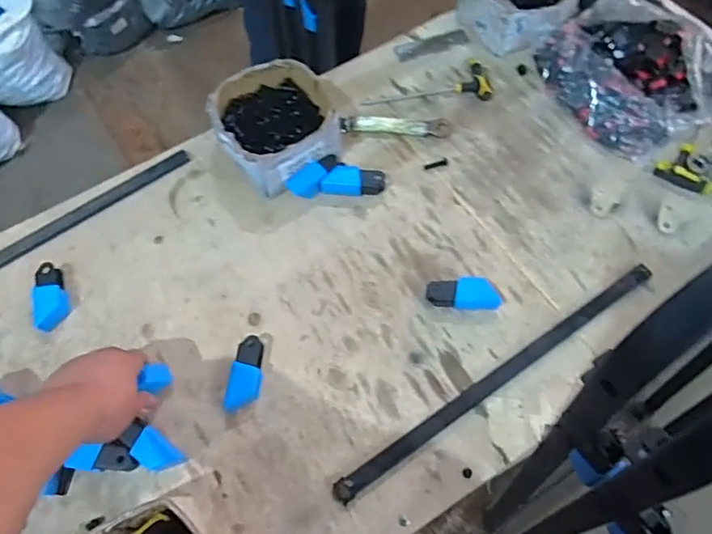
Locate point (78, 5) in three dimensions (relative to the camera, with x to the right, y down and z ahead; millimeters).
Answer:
(-1043, -985, 2018)

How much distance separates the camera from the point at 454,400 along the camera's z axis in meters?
0.620

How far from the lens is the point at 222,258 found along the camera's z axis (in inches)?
28.59

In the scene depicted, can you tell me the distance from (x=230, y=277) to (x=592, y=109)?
0.580 m

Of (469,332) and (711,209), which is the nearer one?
(469,332)

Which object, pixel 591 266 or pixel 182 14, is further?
pixel 182 14

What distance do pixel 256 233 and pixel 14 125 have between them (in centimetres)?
175.9

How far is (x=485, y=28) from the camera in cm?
88.3

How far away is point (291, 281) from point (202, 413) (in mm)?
194

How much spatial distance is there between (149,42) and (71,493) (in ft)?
6.861

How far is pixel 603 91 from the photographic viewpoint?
31.69 inches

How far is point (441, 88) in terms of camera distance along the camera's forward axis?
2.819 feet

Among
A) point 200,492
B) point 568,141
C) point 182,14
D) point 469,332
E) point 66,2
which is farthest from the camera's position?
point 182,14

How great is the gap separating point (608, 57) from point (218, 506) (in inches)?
33.65

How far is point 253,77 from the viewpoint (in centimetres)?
78.8

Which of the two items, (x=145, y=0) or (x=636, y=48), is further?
(x=145, y=0)

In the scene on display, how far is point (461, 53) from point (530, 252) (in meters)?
0.392

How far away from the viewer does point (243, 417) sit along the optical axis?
625mm

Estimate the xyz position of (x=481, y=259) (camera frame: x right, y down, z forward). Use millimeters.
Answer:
(167, -10, 711)

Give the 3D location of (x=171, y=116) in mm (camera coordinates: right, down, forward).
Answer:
(-679, -551, 1971)

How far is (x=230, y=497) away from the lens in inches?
23.04

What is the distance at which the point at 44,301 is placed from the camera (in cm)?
68.0

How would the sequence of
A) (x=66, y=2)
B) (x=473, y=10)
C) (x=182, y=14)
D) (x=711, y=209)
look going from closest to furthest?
(x=711, y=209)
(x=473, y=10)
(x=66, y=2)
(x=182, y=14)
